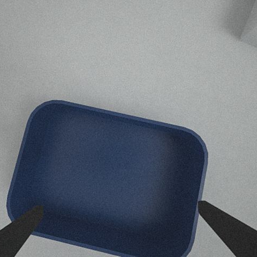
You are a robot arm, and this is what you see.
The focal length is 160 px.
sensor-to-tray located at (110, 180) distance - 0.183 meters
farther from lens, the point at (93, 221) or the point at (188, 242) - the point at (93, 221)
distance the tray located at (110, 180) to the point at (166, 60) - 0.159 meters
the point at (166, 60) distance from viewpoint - 0.203 meters
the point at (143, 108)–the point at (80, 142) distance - 0.085 meters
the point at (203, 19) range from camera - 0.211 meters
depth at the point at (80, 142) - 0.183 meters
